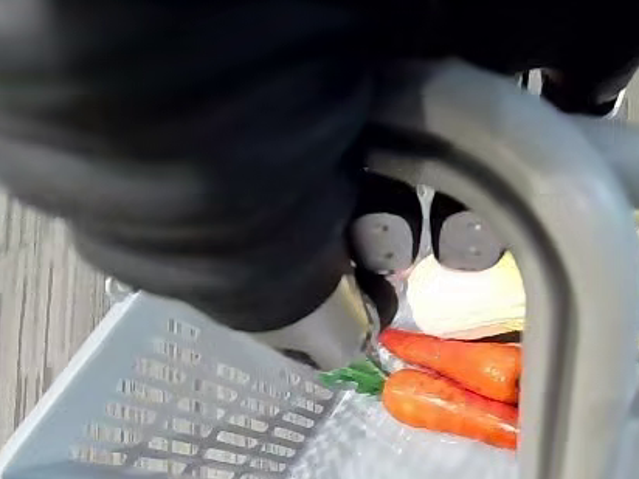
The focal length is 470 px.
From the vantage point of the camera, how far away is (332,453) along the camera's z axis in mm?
380

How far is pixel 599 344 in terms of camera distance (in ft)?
0.201

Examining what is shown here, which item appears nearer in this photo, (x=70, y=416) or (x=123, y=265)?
(x=123, y=265)

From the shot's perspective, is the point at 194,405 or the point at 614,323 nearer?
the point at 614,323

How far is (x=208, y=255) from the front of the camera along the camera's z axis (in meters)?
0.068

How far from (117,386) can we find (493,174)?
28.5cm

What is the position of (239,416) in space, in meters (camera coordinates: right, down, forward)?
(-0.059, 0.132, 0.348)

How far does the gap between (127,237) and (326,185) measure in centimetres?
2.7

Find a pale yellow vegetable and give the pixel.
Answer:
(492, 293)

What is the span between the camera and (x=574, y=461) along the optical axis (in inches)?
2.83

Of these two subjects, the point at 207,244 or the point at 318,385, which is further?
the point at 318,385

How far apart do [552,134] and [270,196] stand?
0.037m

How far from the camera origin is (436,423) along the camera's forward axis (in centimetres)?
31.2

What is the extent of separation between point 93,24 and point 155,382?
290 millimetres

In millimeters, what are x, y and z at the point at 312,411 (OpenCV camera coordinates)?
(-6, 147, 390)

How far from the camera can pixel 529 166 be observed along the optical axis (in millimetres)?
59

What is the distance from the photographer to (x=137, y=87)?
5.0cm

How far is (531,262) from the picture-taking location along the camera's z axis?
0.063 metres
